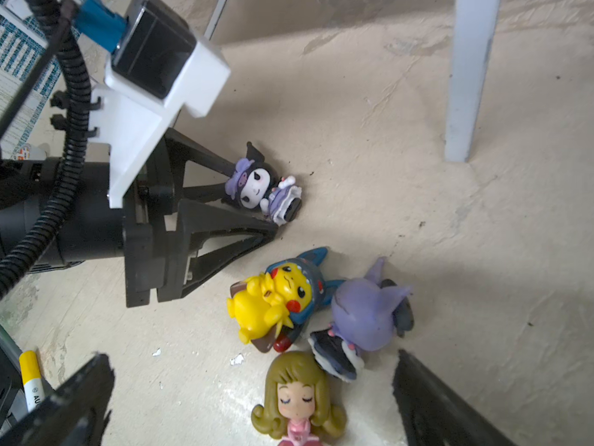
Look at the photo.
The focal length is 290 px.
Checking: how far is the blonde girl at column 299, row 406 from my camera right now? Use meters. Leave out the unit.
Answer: 0.156
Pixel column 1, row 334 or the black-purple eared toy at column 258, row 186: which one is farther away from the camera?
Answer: pixel column 1, row 334
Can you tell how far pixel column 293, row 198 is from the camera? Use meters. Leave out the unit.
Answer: 0.219
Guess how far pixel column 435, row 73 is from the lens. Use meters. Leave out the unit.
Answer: 0.218
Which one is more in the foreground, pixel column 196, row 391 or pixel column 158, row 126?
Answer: pixel column 158, row 126
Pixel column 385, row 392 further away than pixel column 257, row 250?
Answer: no
